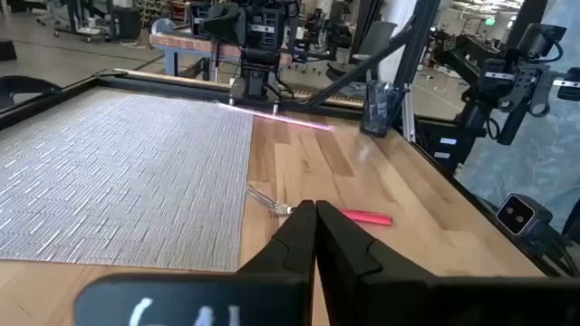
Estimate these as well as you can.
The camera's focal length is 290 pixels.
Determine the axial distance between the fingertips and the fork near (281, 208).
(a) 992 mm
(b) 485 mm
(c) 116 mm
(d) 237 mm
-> d
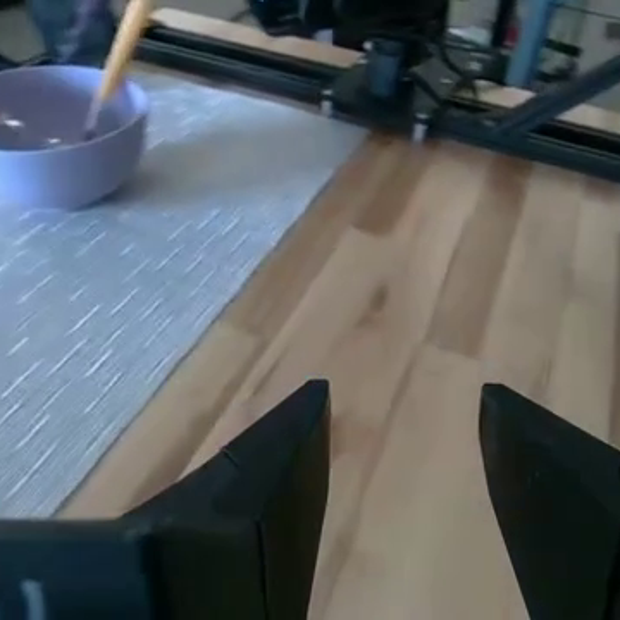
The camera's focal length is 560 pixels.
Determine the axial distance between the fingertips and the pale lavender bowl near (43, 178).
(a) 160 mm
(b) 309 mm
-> b
